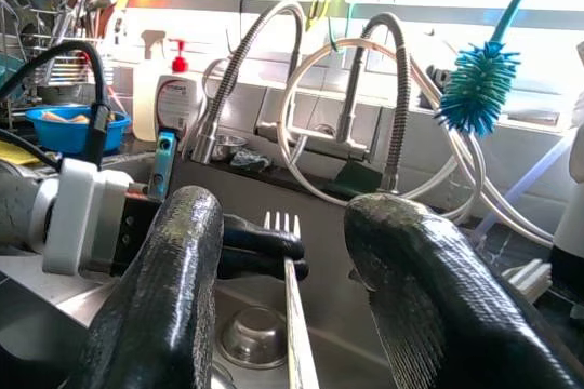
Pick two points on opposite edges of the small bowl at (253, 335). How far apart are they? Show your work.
Real size ≈ 9.4 cm
Edges: (253, 307), (253, 367)
Size in pixels = 367 - 307 = 60 px
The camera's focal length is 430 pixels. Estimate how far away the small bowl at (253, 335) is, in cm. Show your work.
Distance = focal length × real size / size in pixels = 430 × 9.4 / 60 = 67.4 cm
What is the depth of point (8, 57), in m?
0.80
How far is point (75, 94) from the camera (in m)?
0.86
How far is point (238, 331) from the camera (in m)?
0.64
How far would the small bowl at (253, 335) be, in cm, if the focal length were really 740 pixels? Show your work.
Distance = focal length × real size / size in pixels = 740 × 9.4 / 60 = 115.9 cm
